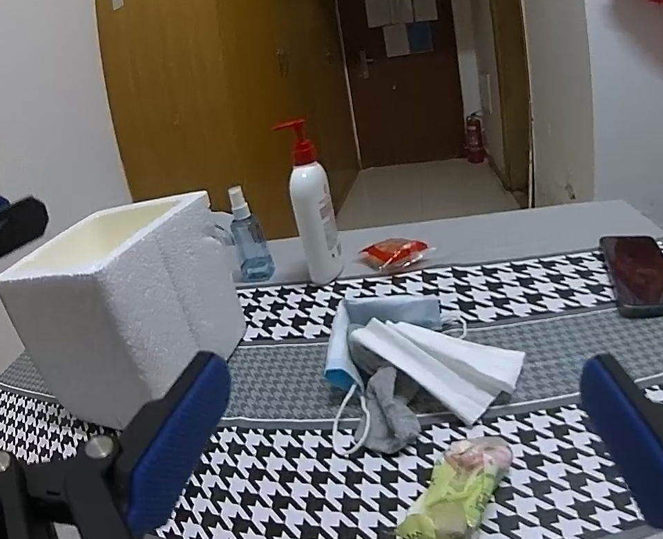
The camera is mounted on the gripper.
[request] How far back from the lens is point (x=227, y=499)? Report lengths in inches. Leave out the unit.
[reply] 10.7
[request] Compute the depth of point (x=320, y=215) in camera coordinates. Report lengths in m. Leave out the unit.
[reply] 0.498
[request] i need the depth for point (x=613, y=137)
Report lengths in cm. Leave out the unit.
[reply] 114.2
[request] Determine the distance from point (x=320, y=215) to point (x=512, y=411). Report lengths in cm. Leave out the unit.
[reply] 30.9
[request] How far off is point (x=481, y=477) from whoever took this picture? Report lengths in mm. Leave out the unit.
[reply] 209
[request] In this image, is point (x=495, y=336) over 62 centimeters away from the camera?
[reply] Nope.
